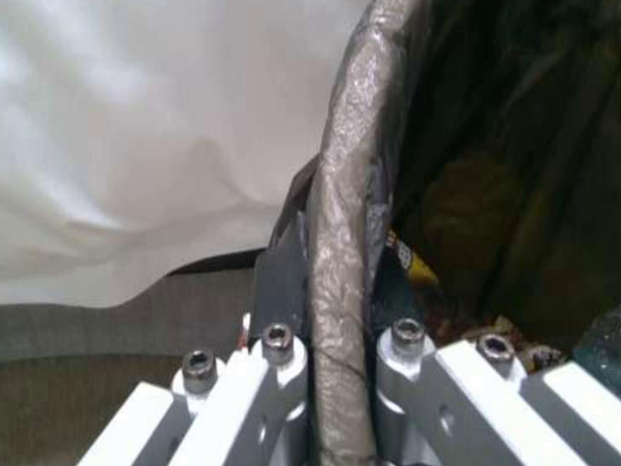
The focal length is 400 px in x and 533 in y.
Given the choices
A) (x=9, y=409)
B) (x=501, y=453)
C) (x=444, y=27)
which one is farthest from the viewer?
(x=9, y=409)

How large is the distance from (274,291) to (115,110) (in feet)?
0.572

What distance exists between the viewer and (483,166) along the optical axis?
0.709 ft

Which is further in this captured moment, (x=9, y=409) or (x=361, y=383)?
(x=9, y=409)

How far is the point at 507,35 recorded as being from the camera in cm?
18.1

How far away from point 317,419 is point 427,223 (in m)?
0.156

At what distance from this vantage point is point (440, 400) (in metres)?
0.087

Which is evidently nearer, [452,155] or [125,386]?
[452,155]

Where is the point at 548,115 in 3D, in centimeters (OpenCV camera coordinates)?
(11.5, -4.3, 20.1)

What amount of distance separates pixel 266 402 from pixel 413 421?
36 millimetres

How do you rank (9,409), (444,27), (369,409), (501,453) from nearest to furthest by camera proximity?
(501,453) < (369,409) < (444,27) < (9,409)

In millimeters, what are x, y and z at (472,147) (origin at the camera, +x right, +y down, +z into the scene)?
(83, -33, 211)

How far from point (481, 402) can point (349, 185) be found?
5.3 cm

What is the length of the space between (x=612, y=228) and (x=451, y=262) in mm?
78

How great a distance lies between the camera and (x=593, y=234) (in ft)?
0.708

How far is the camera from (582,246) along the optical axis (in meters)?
0.220

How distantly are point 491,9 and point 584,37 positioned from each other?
49 millimetres

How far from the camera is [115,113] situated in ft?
0.774

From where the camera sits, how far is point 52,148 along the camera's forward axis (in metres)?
0.234

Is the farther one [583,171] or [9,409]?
[9,409]

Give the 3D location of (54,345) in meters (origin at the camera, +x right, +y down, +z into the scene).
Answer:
(-0.327, 0.109, 0.493)

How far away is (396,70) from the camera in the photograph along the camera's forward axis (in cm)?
12.2

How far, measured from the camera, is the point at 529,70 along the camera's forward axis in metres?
0.190
